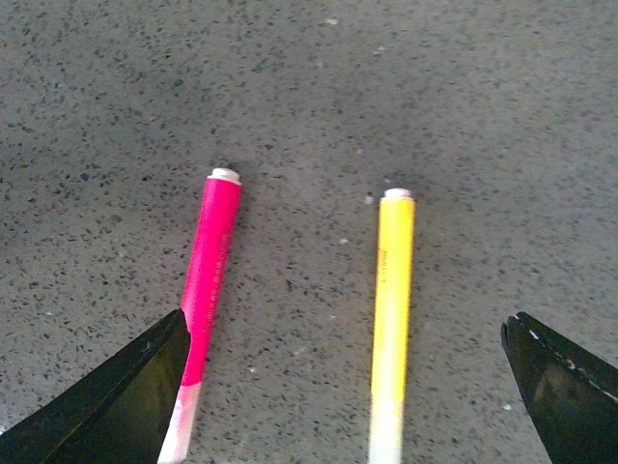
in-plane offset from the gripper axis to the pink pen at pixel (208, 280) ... left by 2.1 in, down by 1.3 in
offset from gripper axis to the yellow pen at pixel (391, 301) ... right by 1.2 in, down by 1.7 in
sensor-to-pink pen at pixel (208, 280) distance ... 6.7 in
